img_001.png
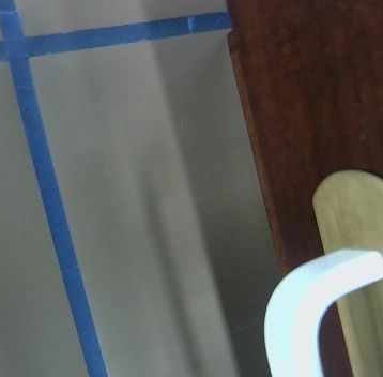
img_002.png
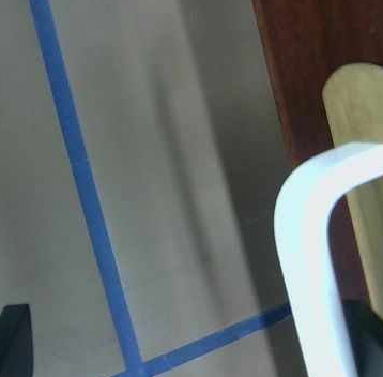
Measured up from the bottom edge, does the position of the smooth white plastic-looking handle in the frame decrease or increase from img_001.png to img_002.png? Increase
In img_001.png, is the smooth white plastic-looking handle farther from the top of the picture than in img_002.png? Yes
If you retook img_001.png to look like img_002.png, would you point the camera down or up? Down
